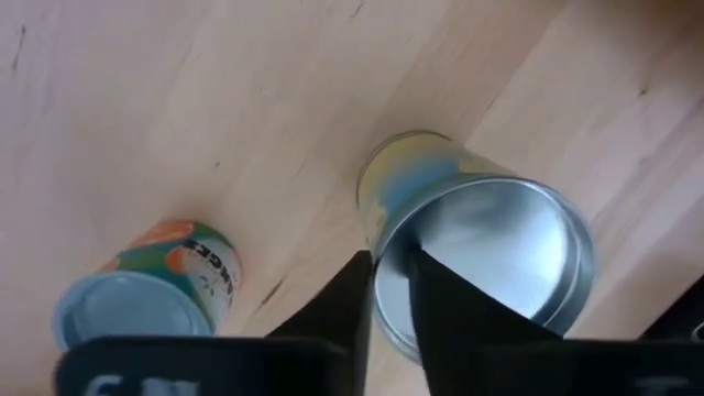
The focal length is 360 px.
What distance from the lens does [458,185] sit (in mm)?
95

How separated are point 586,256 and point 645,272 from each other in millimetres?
163

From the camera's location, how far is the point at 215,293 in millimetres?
162

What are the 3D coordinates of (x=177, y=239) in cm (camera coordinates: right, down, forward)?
(-8.6, 1.8, 17.1)

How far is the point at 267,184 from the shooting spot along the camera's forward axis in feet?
0.61

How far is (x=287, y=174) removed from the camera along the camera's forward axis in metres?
0.19

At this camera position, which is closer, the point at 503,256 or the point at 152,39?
the point at 503,256

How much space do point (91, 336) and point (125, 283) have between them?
1.18 inches

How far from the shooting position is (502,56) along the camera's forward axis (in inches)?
6.81

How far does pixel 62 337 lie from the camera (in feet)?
0.47

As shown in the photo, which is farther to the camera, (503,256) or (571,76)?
(571,76)

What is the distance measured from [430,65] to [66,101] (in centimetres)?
17.6

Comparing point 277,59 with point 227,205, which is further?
point 227,205

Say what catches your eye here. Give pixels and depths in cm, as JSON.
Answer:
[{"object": "short orange can", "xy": [166, 279], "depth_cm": 14.3}]

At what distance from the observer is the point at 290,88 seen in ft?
0.57

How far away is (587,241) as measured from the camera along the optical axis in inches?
4.07

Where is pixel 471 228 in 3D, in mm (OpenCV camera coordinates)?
(32, 7, 99)

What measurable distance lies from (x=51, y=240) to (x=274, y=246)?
0.12m
